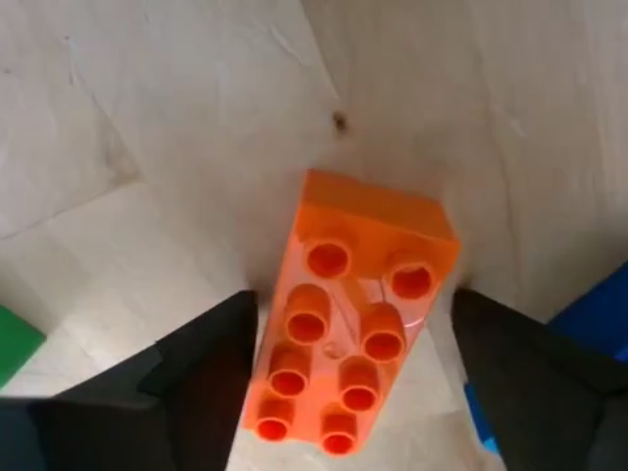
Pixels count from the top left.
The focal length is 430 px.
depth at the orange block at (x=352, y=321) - 9.0 cm
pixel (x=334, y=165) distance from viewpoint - 8.9 cm
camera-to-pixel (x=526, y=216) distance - 9.0 cm
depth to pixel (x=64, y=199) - 9.7 cm
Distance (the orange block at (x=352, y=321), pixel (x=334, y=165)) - 3.3 cm
